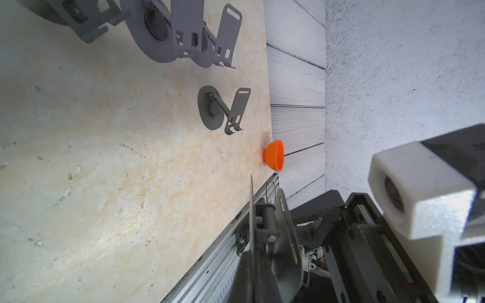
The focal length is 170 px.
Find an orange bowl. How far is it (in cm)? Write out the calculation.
Location: (275, 155)
Opposite edges: (273, 141), (273, 170)
Apparent span = 170 - 141 = 29 px
Physical span: about 10.0 cm
Depth = focal length * physical span / apparent span = 170 * 10.0 / 29 = 58.6 cm
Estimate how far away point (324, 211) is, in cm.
14.2
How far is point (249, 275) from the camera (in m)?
0.071
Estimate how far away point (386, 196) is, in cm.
8.6
